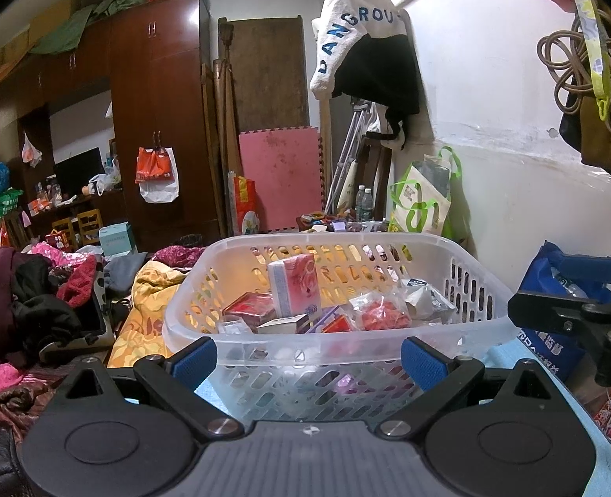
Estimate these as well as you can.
Of pixel (292, 364) and the pink rose-print box near (294, 283), which lies nearer to the camera? pixel (292, 364)
Depth of the red box near (249, 309) from the viewer, in mm? approximately 299 mm
Under 1000 mm from the camera, pixel (303, 210)? no
Quick check: how far is the yellow quilt near (151, 309) from the white wall near (504, 112), in mm? approximately 1304 mm
